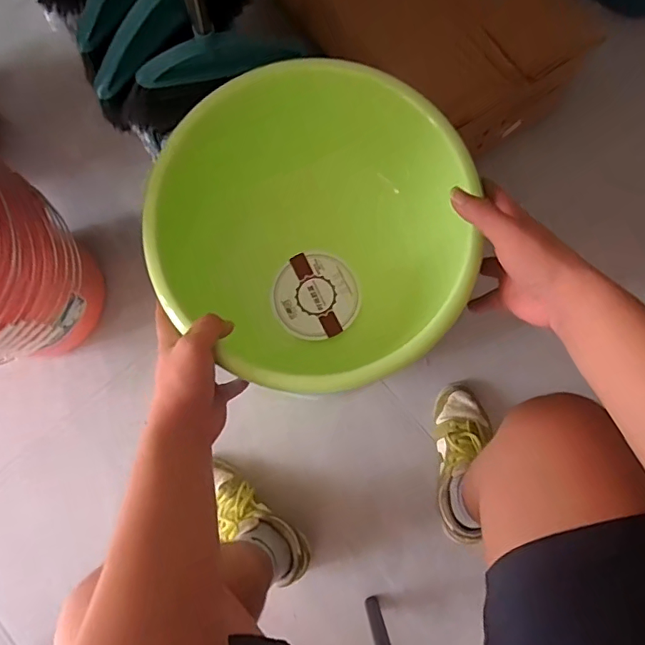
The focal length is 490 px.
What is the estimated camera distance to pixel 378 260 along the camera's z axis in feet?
1.78

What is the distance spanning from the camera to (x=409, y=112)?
479 millimetres

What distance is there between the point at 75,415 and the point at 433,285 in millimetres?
762

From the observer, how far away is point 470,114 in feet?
2.71

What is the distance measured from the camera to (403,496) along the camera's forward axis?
2.964 ft

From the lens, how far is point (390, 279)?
540mm

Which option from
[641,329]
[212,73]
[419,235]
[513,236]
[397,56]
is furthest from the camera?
[397,56]

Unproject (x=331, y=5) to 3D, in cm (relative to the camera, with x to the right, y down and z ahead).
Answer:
(1.5, -52.5, 81.1)

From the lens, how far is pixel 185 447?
0.37 m

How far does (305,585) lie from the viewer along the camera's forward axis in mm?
871

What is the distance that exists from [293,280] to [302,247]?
0.04m

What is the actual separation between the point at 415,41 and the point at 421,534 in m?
0.86

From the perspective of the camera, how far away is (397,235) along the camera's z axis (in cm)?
53.5

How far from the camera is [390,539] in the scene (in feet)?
2.87

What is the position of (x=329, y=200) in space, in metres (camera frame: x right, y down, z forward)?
(0.008, -0.134, 0.535)

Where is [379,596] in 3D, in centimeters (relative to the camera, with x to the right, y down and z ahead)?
(10.0, 48.2, 86.3)

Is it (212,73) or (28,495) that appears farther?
(28,495)

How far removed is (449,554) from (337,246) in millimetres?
629

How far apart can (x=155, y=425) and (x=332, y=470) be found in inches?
22.87

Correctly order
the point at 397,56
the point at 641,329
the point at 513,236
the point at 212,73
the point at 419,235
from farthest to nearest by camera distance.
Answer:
1. the point at 397,56
2. the point at 212,73
3. the point at 419,235
4. the point at 513,236
5. the point at 641,329

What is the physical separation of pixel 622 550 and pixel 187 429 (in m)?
0.36

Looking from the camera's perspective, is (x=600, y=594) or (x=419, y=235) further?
(x=419, y=235)

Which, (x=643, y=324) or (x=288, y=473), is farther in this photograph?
(x=288, y=473)
